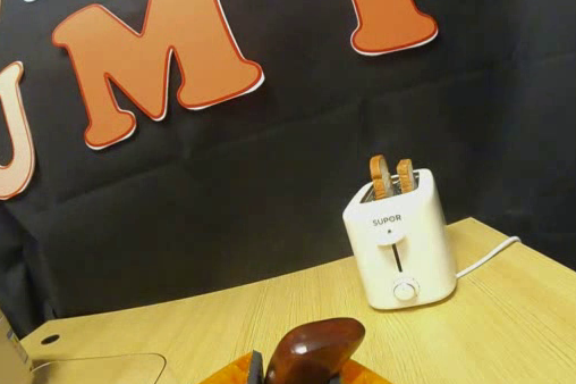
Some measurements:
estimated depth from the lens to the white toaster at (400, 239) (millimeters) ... 399
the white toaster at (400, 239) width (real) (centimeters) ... 12
